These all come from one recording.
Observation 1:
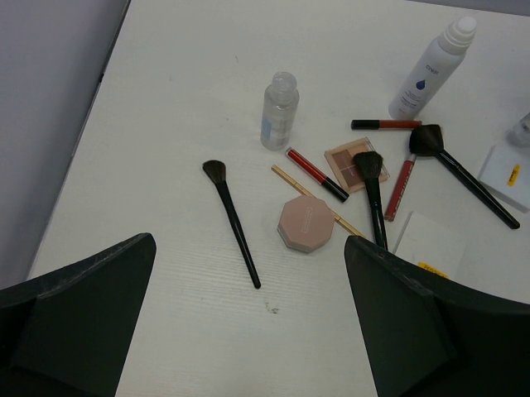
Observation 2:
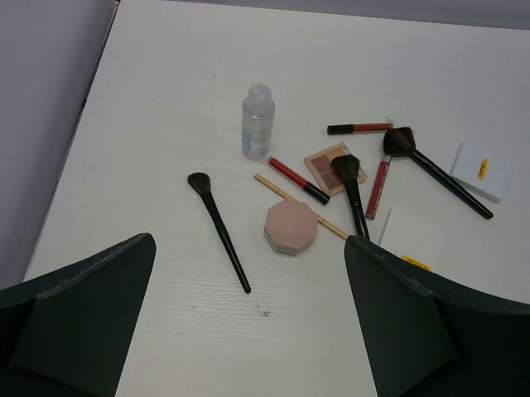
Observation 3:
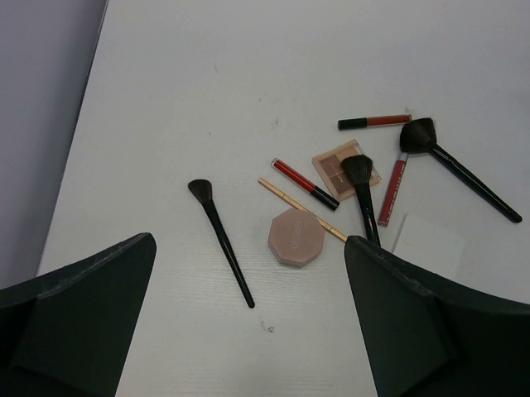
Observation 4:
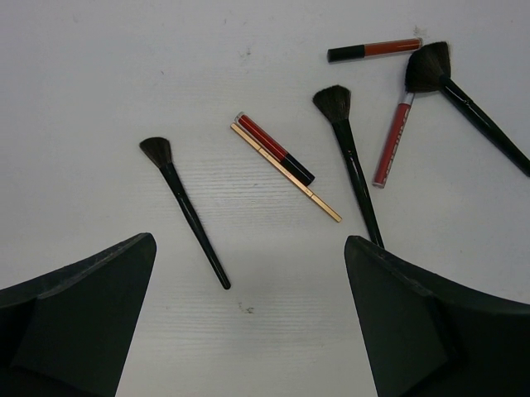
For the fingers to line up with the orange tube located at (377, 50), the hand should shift 0.127 meters to the right.
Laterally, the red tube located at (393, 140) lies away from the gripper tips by 0.142 meters to the right.
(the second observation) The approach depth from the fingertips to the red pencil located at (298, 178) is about 0.227 meters.
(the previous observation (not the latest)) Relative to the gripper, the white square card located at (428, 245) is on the right.
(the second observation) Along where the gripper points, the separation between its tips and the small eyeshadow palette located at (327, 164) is 0.255 meters.
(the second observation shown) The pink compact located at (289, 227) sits 0.247 meters from the gripper's fingertips.
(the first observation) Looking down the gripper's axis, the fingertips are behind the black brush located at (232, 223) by 0.152 meters.
